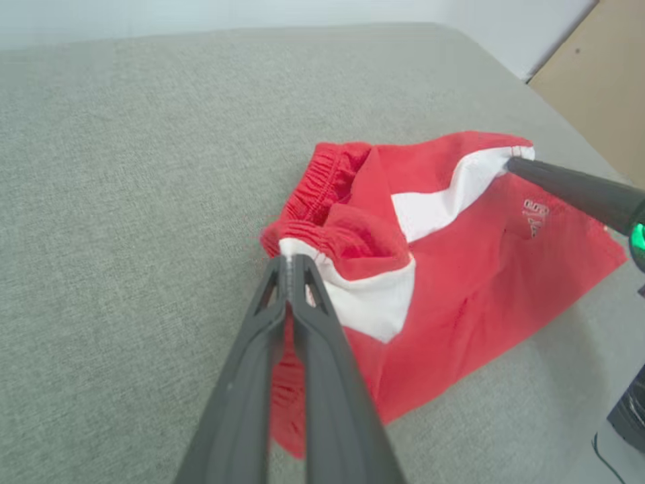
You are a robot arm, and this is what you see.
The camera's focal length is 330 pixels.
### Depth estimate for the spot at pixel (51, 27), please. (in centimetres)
From the lens, the spot at pixel (51, 27) is about 34.9 centimetres away.

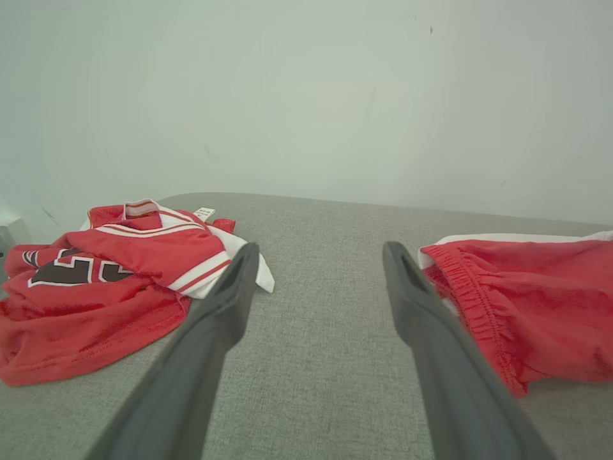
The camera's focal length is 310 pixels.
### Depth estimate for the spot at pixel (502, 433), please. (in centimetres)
From the lens, the spot at pixel (502, 433) is about 5.2 centimetres away.

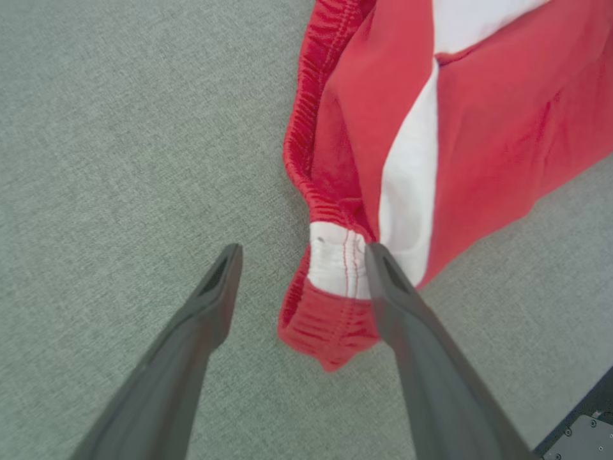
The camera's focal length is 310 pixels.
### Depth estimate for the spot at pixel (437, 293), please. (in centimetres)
From the lens, the spot at pixel (437, 293) is about 15.0 centimetres away.

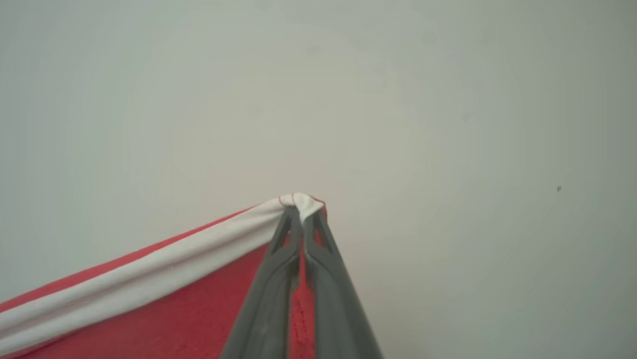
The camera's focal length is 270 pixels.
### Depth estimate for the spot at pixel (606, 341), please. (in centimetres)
From the lens, the spot at pixel (606, 341) is about 32.3 centimetres away.

